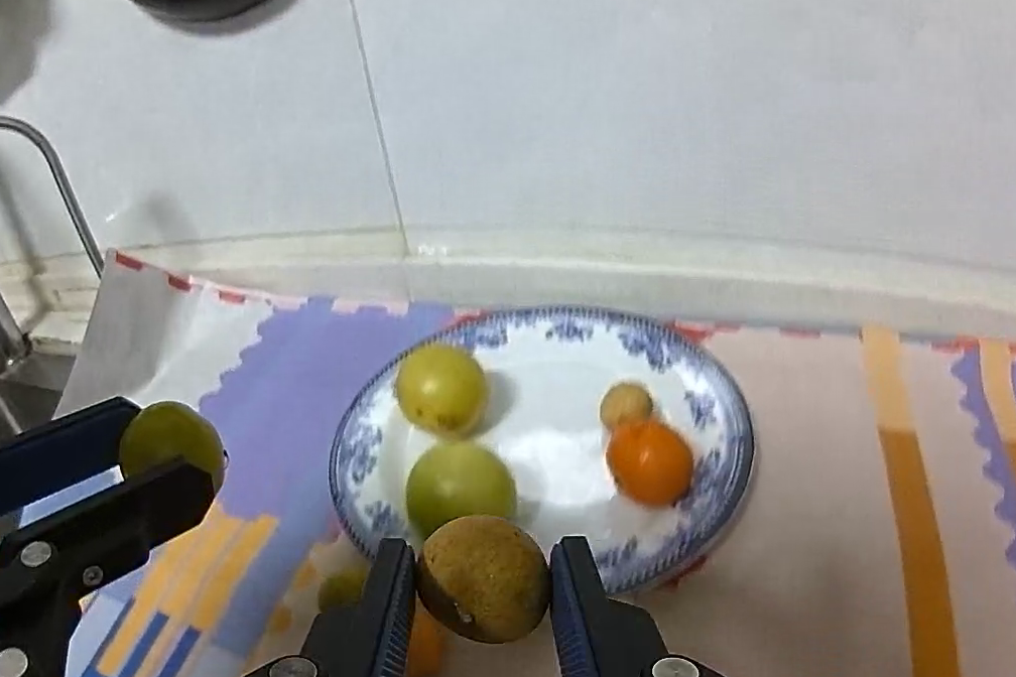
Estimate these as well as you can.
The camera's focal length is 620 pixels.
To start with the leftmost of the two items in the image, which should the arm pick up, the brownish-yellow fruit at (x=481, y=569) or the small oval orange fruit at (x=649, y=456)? The brownish-yellow fruit.
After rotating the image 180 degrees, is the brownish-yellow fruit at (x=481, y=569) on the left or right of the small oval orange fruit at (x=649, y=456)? Right.
